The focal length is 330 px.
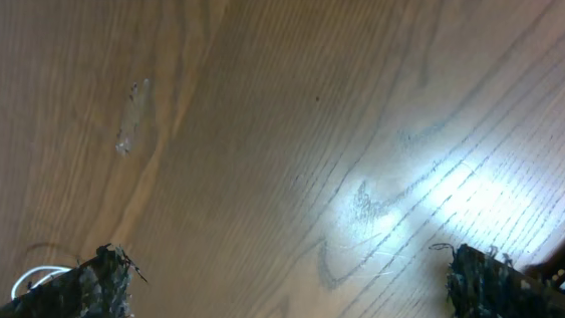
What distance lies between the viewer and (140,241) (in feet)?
1.168

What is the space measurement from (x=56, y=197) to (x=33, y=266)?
0.354 ft

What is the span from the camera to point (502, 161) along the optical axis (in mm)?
290

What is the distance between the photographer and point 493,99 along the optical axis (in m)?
0.274

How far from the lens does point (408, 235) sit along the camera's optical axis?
323 millimetres

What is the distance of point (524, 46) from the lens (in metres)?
0.259

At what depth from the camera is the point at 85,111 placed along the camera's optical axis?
31.3 centimetres

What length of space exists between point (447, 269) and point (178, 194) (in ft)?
0.939

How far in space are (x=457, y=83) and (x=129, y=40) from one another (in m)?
0.285

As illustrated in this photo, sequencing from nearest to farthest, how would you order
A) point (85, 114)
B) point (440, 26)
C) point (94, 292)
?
point (94, 292), point (440, 26), point (85, 114)

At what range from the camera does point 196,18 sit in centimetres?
27.5

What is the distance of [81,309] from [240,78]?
239 millimetres

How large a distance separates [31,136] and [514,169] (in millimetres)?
466

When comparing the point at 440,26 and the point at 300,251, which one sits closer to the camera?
the point at 440,26

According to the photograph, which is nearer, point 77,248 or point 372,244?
point 372,244

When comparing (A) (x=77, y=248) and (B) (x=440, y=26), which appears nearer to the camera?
(B) (x=440, y=26)

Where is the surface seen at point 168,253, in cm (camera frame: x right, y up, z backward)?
(-12.6, -10.4, -35.8)

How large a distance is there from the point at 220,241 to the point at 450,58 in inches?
10.91

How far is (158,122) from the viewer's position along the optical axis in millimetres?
309

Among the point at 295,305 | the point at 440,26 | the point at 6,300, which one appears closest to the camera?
the point at 440,26

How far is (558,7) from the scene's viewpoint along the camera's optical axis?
0.816ft

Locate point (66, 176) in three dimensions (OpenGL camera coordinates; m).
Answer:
(-0.226, -0.018, -0.338)

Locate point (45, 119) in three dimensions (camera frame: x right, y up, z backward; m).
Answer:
(-0.235, 0.039, -0.319)
